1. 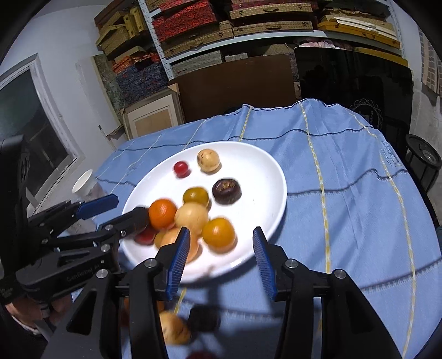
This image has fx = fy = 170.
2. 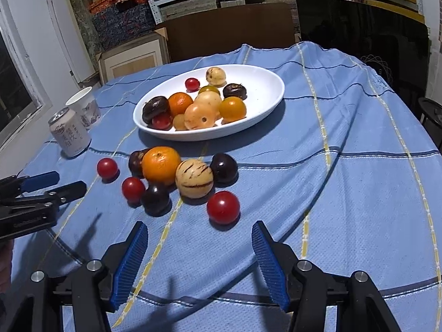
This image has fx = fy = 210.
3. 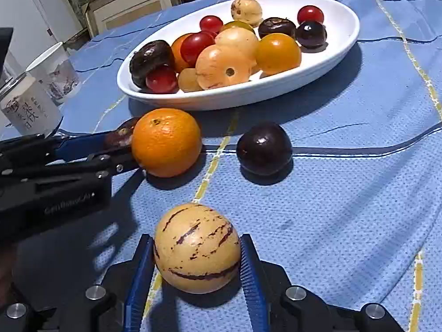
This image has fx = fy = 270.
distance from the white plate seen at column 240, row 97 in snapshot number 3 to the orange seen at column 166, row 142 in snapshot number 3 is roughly 0.058 m
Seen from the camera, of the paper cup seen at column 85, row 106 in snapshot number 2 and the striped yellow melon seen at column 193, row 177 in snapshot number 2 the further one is the paper cup.
